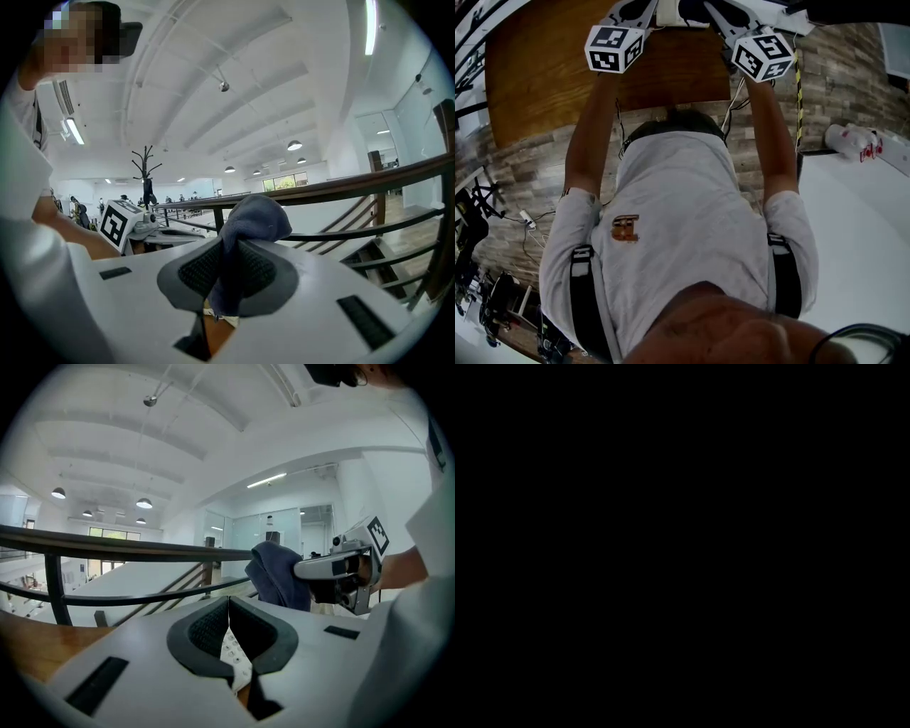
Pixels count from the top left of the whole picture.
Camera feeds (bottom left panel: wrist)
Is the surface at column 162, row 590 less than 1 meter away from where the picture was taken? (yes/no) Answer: No.
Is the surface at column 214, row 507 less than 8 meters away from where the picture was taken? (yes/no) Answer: Yes.
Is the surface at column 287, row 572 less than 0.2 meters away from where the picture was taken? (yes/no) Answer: Yes.
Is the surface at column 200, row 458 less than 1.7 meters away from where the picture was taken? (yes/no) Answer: No.
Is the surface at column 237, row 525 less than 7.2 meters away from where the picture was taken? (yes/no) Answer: Yes.
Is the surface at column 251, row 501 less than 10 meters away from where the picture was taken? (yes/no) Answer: Yes.
